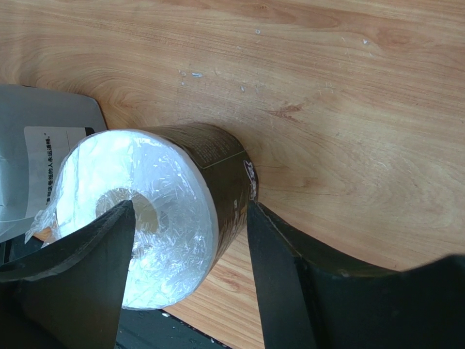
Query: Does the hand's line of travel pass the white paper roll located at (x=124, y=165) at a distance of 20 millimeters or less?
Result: no
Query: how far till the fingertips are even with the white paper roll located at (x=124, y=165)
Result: 22 millimeters
